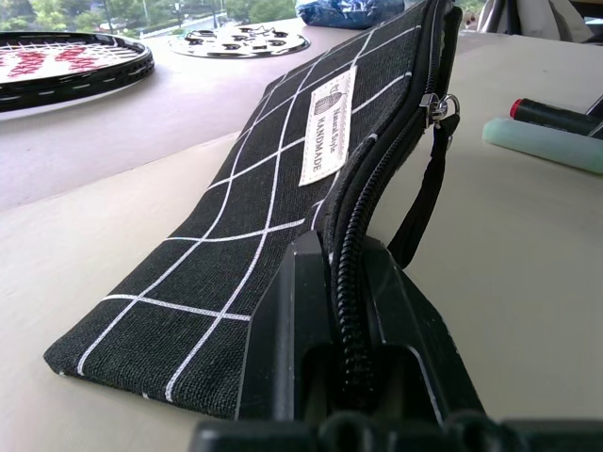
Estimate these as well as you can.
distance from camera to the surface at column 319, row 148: 6 inches
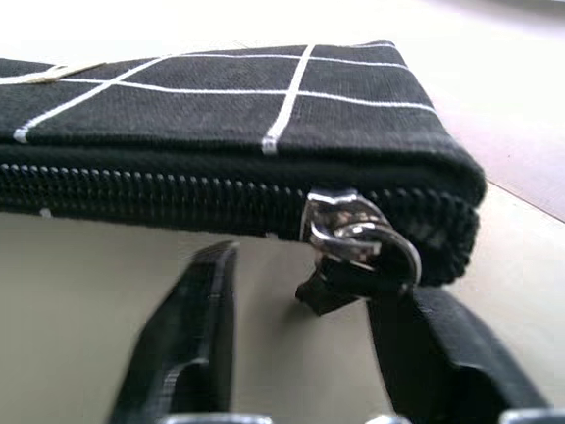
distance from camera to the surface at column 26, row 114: 3 inches
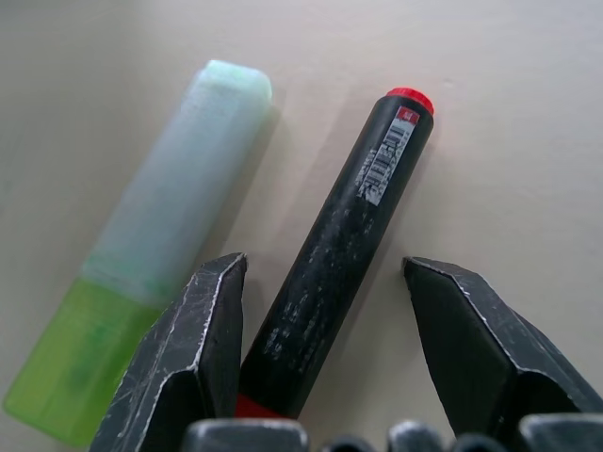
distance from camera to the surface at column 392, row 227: 4 inches
